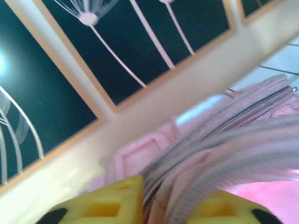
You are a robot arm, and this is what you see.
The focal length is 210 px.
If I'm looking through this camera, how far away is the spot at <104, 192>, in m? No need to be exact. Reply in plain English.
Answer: From where the picture was taken, the spot at <104, 192> is about 0.08 m away.
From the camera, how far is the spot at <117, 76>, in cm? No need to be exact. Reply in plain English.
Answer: The distance from the camera to the spot at <117, 76> is 41 cm.
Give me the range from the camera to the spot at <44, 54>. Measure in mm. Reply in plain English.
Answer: From where the picture was taken, the spot at <44, 54> is about 355 mm away.
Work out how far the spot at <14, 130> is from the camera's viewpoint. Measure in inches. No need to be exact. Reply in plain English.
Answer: The spot at <14, 130> has a depth from the camera of 15 in.
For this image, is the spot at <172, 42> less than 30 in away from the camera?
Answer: Yep.
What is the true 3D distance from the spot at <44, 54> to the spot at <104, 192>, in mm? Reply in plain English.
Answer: The distance of the spot at <44, 54> from the spot at <104, 192> is about 344 mm.
